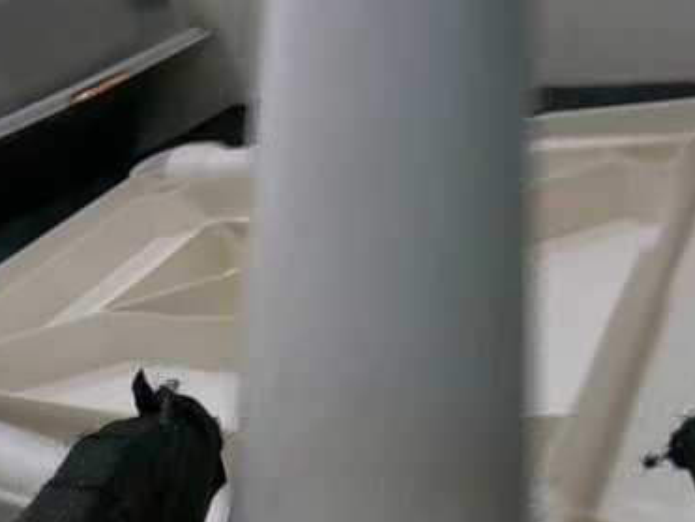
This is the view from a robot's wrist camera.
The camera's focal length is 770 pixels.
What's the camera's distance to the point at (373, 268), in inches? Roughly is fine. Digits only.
3
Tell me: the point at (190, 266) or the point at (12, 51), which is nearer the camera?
point at (190, 266)
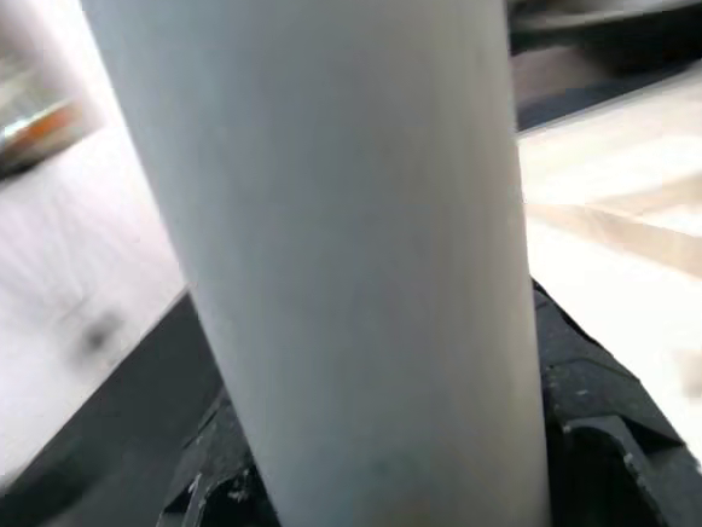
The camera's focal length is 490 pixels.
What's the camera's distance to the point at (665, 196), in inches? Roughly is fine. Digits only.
11
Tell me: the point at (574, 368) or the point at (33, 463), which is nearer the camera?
point at (574, 368)
